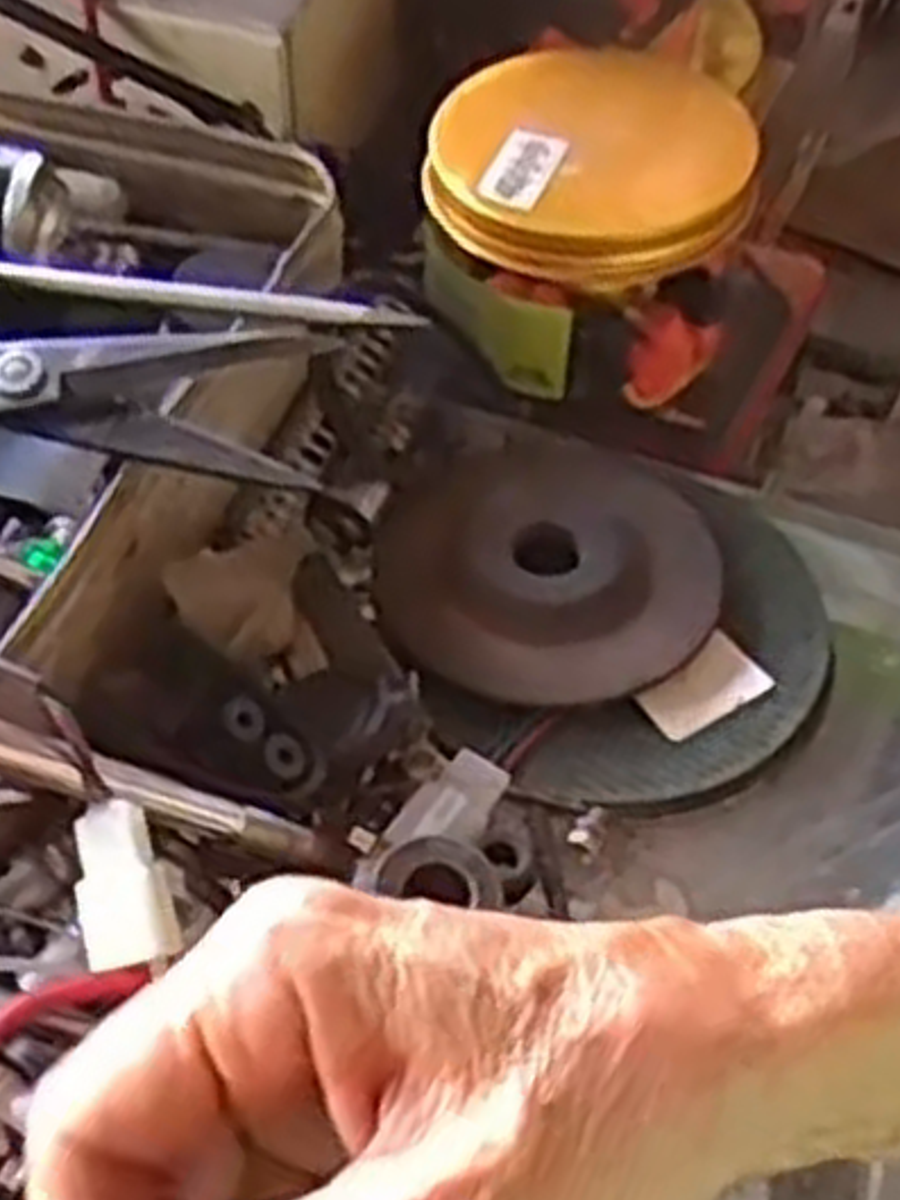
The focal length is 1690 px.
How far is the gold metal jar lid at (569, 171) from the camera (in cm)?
43.2
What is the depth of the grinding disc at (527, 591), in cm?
40.7
